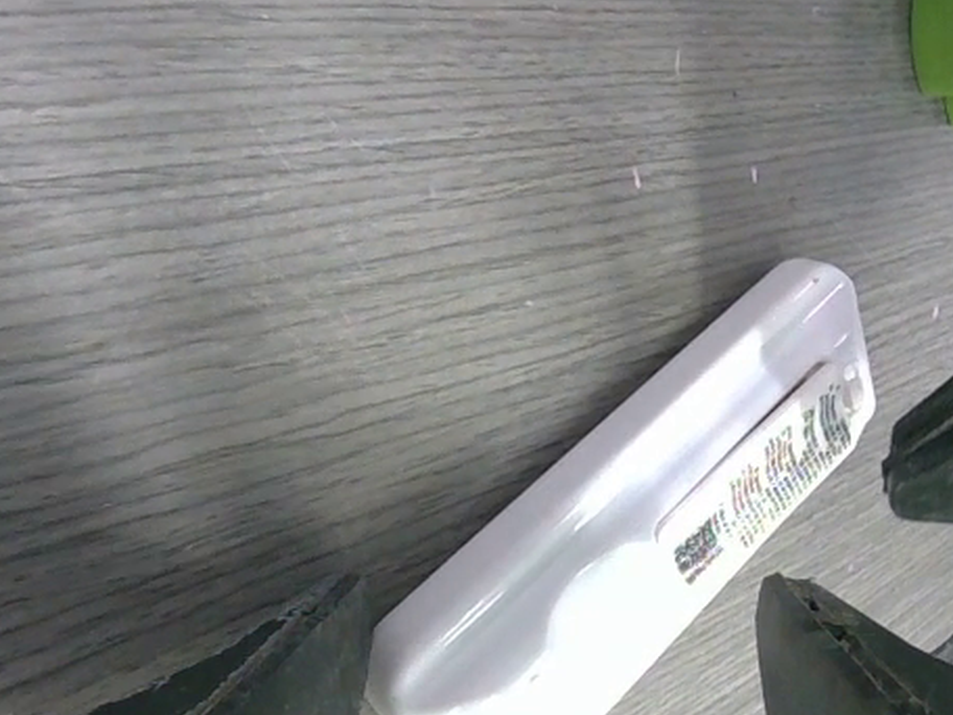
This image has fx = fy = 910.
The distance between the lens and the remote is 16 cm.
